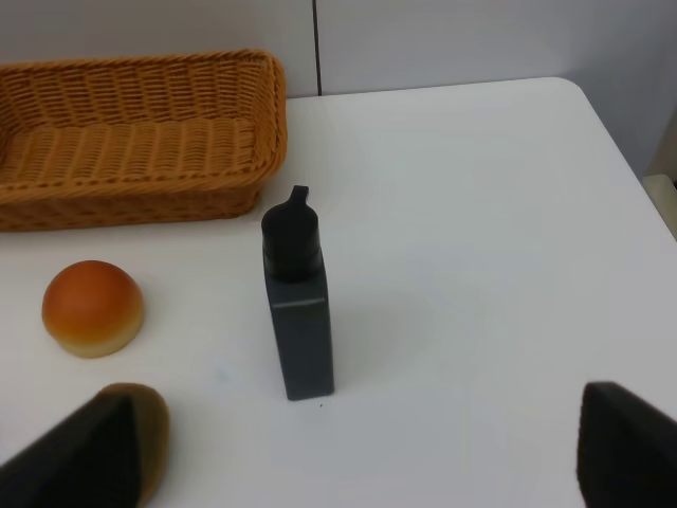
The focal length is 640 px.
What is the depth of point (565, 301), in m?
0.487
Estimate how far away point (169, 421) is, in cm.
42.3
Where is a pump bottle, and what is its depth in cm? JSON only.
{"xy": [298, 319], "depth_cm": 36.4}
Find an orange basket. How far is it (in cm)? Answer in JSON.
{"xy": [139, 139], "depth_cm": 63.8}
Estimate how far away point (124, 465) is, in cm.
10.4
